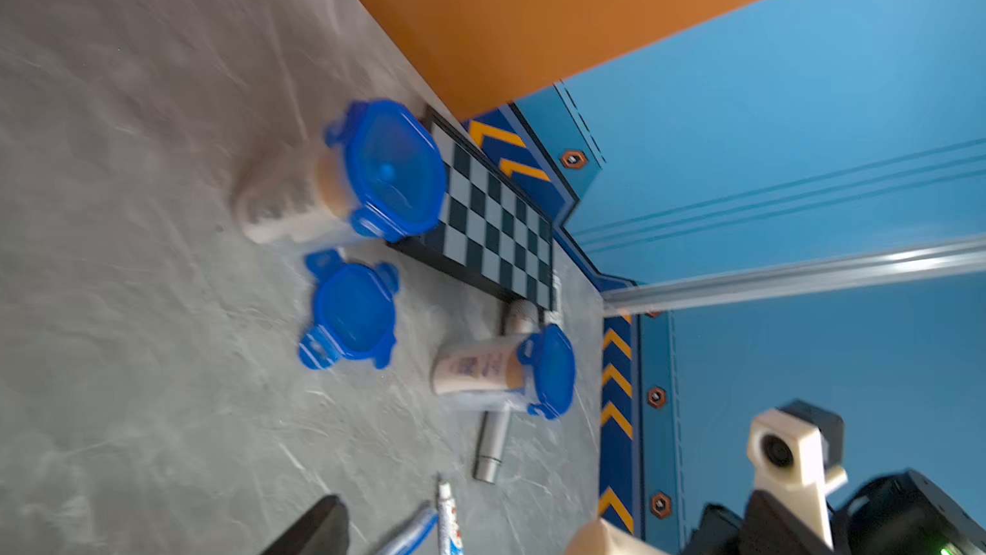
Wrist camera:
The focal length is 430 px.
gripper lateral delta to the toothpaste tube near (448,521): 4.2 in to the left
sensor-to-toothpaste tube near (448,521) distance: 18.2 in
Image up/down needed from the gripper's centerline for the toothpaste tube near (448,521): Down
